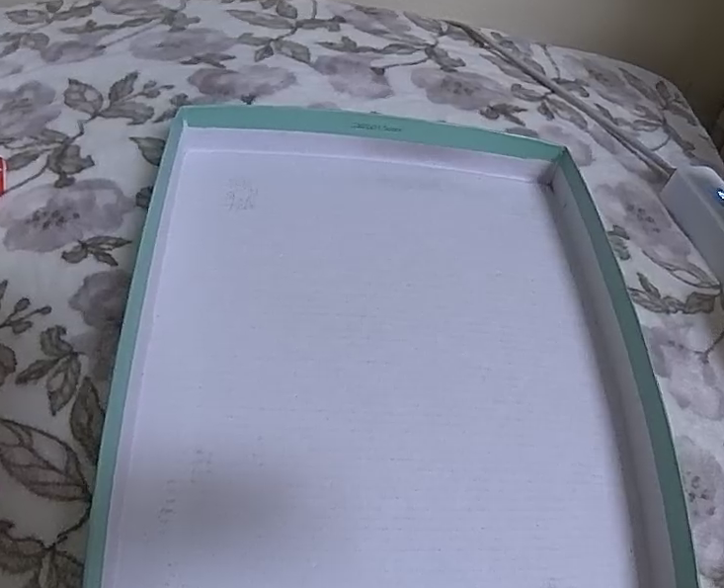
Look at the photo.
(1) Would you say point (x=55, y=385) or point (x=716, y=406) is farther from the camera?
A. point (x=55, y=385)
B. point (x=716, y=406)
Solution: B
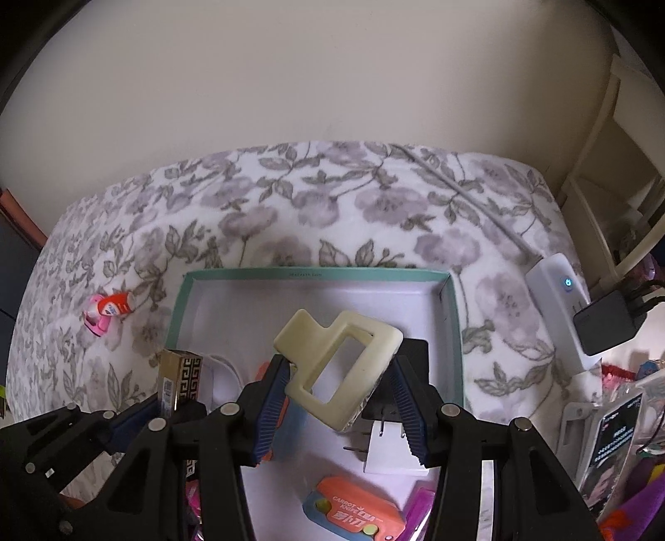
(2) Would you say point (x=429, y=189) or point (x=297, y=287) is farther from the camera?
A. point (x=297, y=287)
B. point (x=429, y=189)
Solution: B
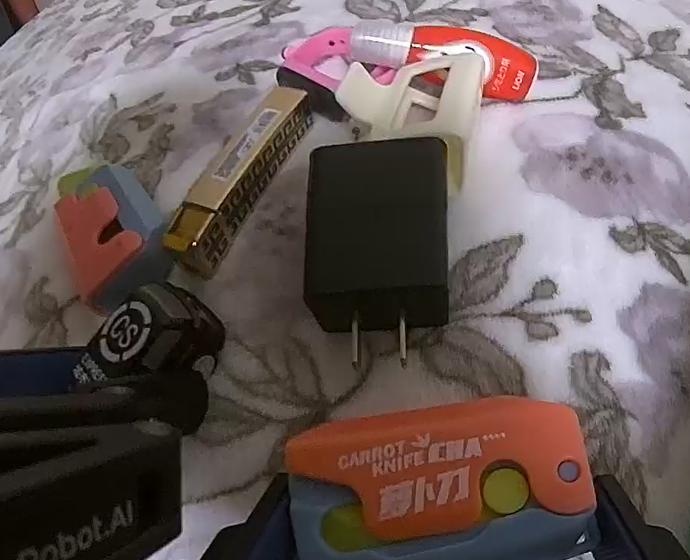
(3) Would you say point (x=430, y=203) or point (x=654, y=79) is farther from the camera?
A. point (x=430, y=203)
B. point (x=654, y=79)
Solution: B
